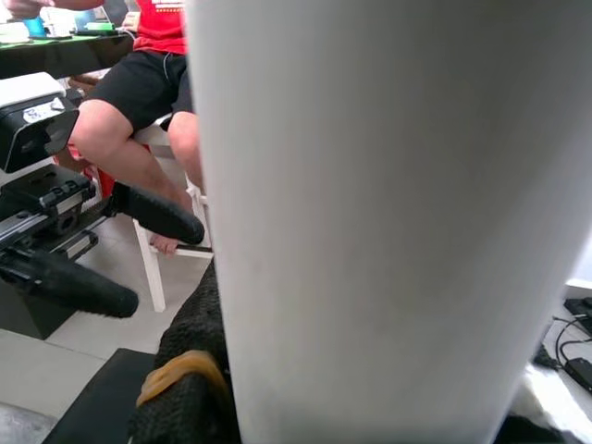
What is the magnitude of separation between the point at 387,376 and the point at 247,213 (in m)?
0.043

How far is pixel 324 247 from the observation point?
0.065 meters

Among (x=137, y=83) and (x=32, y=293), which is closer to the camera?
(x=32, y=293)

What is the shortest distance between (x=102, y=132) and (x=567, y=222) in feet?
3.183

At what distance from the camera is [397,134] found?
0.058 m

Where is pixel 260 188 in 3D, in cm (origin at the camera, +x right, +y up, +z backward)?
(-0.6, 0.5, -6.6)

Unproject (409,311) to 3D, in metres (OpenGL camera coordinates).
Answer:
(0.021, -0.017, -0.068)

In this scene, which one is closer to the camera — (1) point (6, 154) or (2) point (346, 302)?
(2) point (346, 302)

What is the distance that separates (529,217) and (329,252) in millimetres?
34

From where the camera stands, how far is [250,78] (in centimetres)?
6.0

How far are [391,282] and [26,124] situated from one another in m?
0.205

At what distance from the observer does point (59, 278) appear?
18.8 cm

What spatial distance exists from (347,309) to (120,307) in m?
0.160

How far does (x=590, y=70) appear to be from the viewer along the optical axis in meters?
0.055

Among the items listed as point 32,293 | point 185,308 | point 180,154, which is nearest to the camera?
point 185,308

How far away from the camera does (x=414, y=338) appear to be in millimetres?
70

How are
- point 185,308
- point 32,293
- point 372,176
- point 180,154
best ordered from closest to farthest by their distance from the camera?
point 372,176 < point 185,308 < point 32,293 < point 180,154

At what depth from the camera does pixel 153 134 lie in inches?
36.91

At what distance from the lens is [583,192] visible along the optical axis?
2.43 inches

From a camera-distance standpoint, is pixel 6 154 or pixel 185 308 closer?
pixel 185 308

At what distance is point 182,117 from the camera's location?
0.888m

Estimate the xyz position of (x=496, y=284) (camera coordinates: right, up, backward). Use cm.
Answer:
(3.6, -1.2, -6.6)
